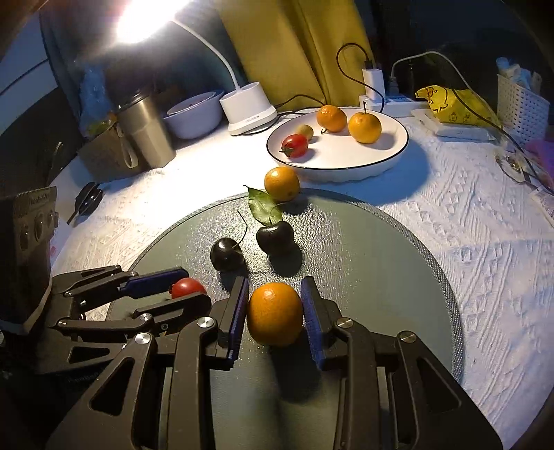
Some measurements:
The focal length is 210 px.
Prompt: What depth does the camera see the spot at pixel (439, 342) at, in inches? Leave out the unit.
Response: 3.4

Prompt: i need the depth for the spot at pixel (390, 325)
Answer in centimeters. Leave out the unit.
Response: 10.9

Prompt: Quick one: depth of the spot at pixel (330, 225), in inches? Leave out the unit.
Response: 6.9

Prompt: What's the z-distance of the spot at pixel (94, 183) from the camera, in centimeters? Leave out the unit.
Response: 36.2

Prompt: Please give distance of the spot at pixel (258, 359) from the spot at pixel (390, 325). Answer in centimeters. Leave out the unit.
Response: 8.6

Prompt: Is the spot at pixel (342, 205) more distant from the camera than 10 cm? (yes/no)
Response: yes

